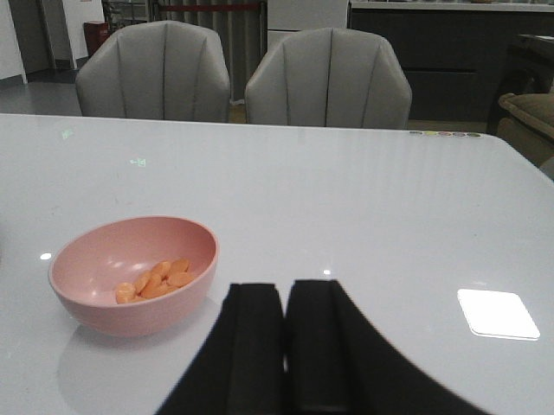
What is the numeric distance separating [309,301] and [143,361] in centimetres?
26.5

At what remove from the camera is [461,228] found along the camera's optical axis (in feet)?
1.712

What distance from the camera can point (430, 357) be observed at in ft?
1.105

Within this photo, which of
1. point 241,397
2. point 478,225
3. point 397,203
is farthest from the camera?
point 397,203

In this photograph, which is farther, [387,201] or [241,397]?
[387,201]

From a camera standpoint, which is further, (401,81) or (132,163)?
(401,81)

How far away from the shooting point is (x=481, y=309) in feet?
1.271

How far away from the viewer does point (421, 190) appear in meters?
0.619

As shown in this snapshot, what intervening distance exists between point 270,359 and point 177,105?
4.559 ft

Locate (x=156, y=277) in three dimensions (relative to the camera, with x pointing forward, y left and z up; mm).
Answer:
(392, 109, -73)

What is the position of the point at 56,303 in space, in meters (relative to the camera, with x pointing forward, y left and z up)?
(0.387, 0.196, -0.095)

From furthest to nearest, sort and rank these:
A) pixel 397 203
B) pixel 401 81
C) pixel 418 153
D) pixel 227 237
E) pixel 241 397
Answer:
pixel 401 81, pixel 418 153, pixel 397 203, pixel 227 237, pixel 241 397

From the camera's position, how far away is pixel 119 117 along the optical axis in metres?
1.388

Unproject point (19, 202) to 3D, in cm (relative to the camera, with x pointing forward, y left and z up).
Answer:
(56.8, 33.7, -0.7)

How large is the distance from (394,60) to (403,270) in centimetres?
93.5

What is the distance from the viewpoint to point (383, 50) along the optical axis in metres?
1.239

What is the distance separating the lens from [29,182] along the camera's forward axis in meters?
0.626

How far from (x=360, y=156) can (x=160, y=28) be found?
94.6 centimetres

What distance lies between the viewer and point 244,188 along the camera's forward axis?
2.023 ft

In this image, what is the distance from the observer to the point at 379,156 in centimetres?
74.0

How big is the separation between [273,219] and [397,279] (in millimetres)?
174

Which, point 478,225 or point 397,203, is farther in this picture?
point 397,203

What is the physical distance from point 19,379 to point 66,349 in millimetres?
36
